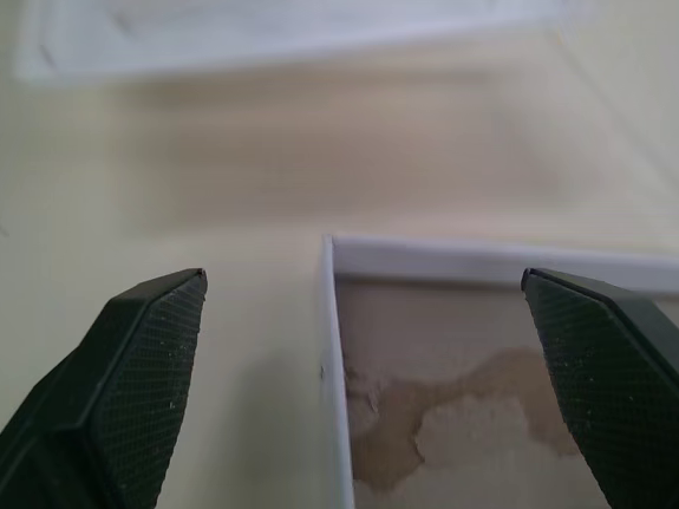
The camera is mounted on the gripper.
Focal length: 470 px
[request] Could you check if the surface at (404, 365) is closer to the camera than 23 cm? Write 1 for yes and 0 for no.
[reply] 1
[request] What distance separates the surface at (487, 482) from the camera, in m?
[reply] 0.123 m
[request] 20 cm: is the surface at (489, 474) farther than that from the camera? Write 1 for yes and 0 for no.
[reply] 0
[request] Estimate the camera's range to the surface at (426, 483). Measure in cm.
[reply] 12.0 cm
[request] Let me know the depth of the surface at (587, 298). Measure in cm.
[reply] 7.9 cm
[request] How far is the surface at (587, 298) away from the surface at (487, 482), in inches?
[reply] 2.7 in
